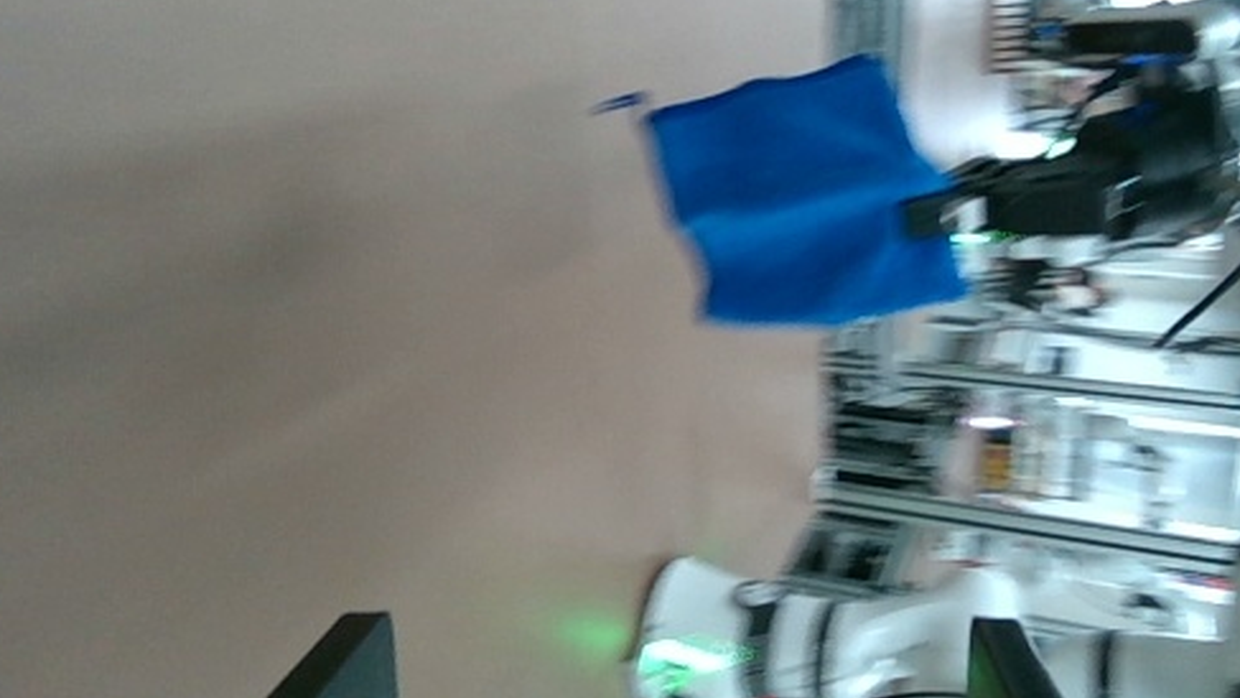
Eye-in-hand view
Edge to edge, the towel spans 0.132m.
